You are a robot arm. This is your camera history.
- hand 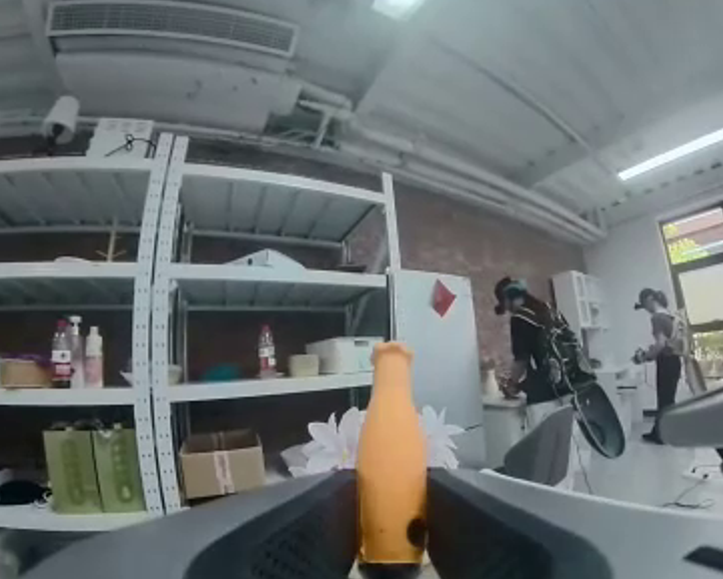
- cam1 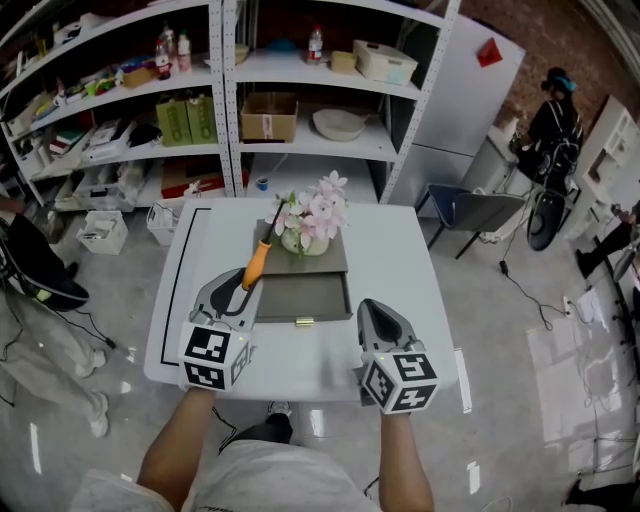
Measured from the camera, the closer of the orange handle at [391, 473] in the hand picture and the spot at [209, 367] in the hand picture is the orange handle at [391, 473] in the hand picture.
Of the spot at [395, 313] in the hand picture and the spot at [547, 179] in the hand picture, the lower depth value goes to the spot at [395, 313] in the hand picture.
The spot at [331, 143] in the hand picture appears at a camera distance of 2.03 meters.
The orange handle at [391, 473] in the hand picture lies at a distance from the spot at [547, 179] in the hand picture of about 3.43 meters.
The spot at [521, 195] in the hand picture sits 2.53 meters from the camera.
